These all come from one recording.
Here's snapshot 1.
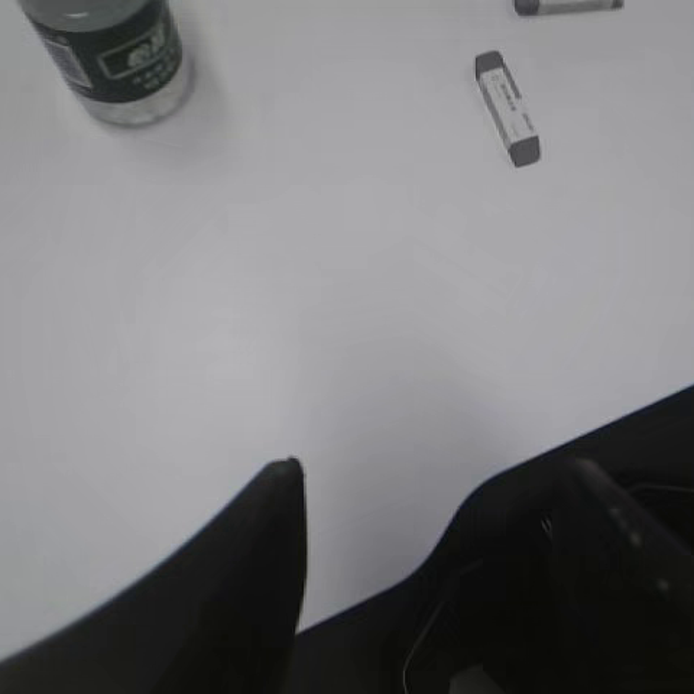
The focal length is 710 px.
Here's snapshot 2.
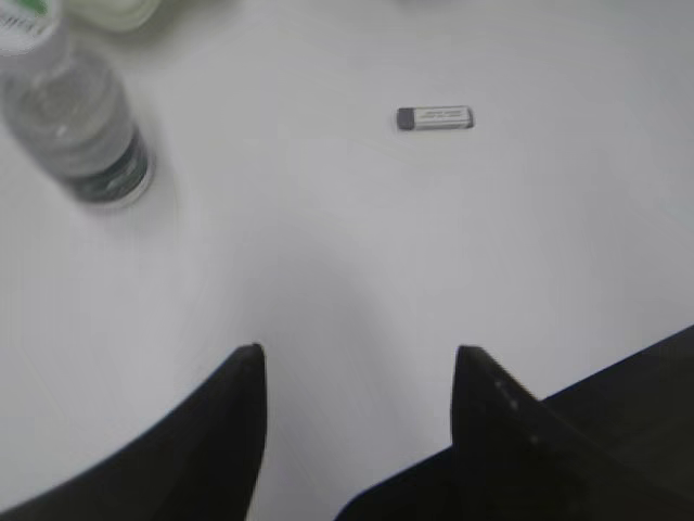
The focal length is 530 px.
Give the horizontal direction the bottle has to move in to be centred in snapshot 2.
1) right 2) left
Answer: 1) right
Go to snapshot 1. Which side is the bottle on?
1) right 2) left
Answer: 2) left
